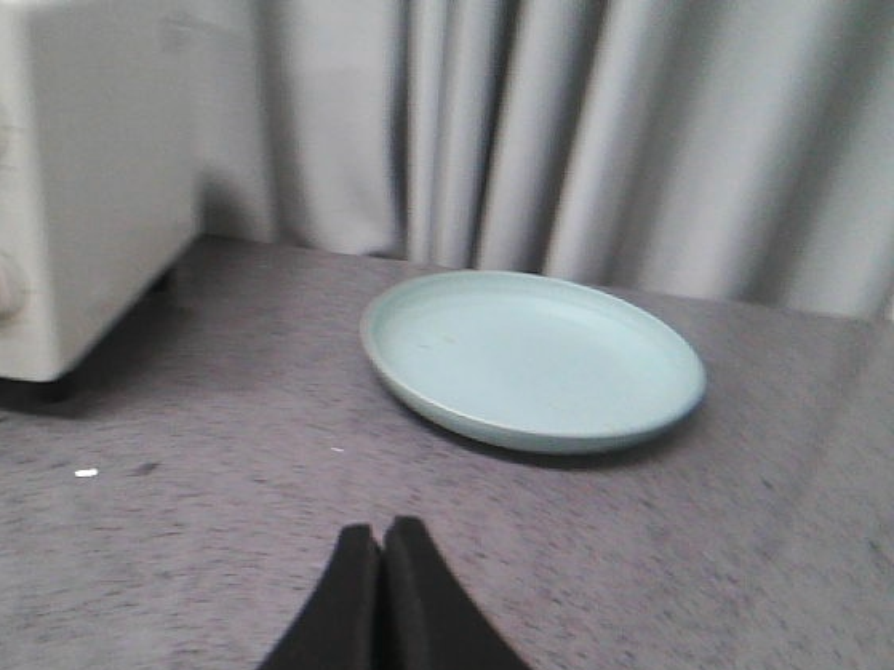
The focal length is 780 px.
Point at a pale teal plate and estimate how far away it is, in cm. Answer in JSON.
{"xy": [518, 360], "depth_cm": 50.4}
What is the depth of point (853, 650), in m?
0.327
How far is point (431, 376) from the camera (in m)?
0.476
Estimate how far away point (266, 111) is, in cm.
60.8
